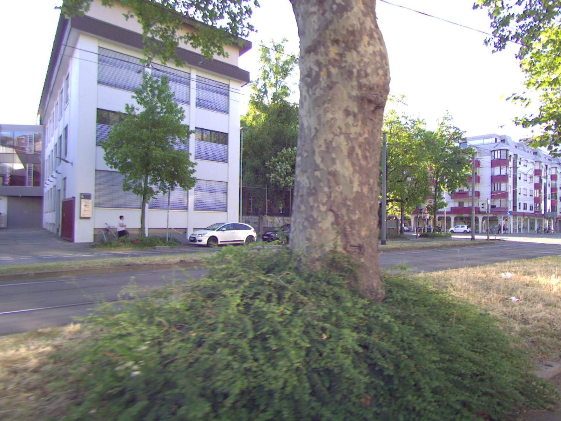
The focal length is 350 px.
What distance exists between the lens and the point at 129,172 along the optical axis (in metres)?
20.2

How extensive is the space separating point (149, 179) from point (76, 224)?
5.27 meters

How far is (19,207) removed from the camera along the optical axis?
145 feet

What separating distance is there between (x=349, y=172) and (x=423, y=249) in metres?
16.8

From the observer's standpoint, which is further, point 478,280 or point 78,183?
point 78,183

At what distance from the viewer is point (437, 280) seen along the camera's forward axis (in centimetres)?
672

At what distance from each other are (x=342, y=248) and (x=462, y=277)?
5032 millimetres

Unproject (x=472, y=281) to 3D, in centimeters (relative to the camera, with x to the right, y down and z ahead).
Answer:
(387, 136, 673)

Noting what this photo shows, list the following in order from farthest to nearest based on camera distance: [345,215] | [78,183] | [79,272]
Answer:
[78,183]
[79,272]
[345,215]

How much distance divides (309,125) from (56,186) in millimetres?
33530

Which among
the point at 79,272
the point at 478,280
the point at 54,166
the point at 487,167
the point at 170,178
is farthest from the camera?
the point at 487,167

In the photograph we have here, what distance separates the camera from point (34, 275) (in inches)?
361

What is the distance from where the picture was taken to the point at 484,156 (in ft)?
201

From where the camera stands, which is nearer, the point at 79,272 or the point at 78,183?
the point at 79,272

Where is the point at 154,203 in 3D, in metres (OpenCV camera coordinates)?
(-8.63, -0.45, 24.37)

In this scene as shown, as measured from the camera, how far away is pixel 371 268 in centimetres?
1071

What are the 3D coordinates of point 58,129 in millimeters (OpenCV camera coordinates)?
(-18481, -6492, 29977)

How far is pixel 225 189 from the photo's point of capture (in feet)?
90.3

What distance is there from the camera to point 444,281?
6631 millimetres

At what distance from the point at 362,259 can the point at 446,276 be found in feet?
17.0

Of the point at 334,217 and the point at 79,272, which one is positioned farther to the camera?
the point at 79,272

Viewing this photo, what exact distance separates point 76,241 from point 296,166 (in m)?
22.0

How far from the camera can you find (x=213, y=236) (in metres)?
20.9
